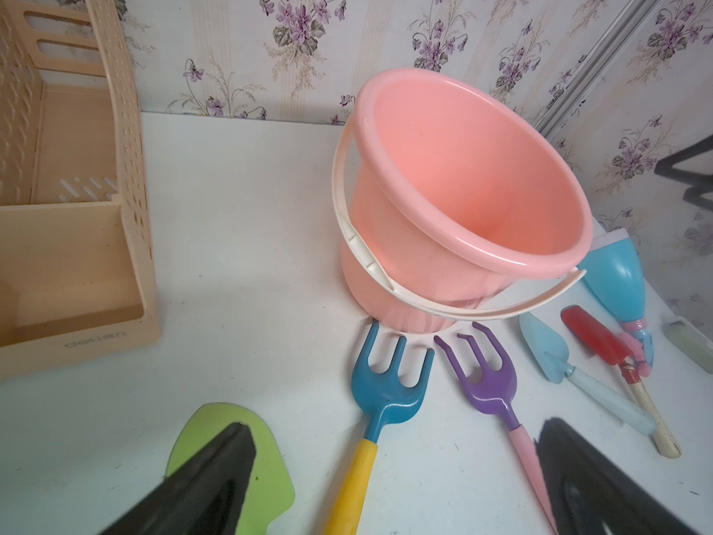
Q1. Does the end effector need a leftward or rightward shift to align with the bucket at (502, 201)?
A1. Right

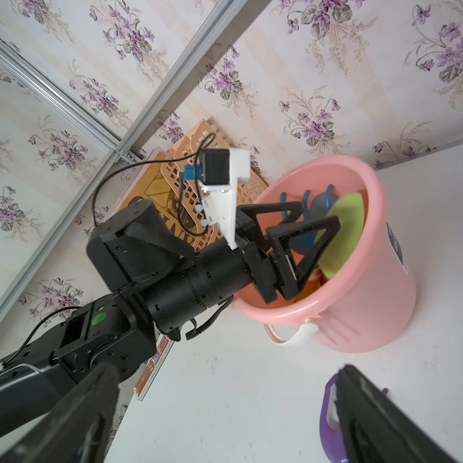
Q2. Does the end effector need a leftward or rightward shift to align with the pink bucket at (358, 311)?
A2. Right

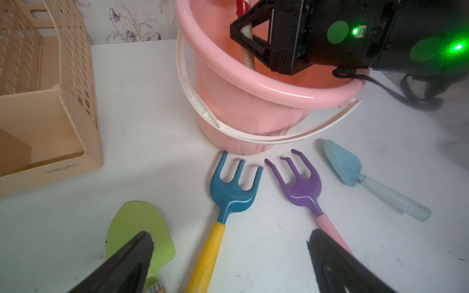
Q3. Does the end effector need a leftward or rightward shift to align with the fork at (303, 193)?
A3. Right

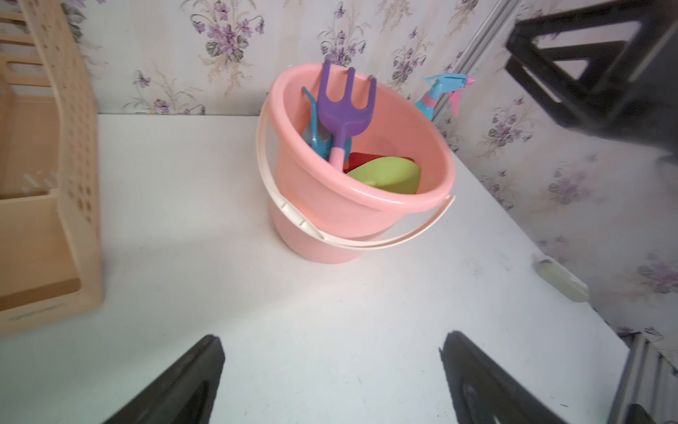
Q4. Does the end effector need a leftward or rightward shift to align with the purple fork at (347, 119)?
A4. Right

